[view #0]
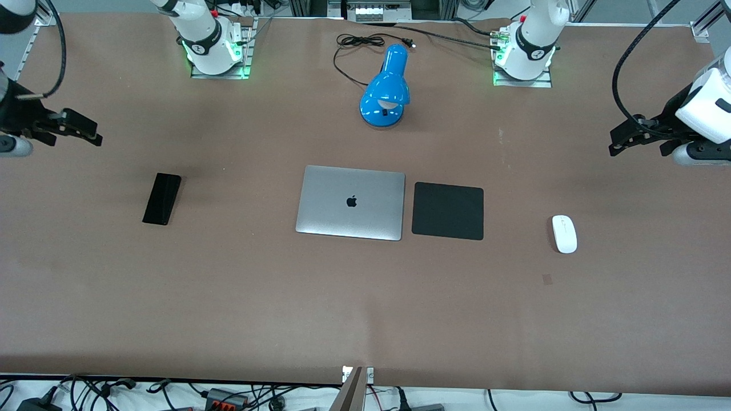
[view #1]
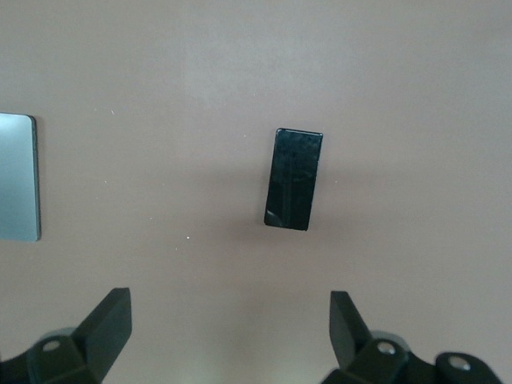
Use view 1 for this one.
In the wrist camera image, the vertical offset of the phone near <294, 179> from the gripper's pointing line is 10 mm up.
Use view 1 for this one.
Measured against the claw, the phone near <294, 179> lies right.
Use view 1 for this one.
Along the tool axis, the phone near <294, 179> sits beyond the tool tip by 373 mm.
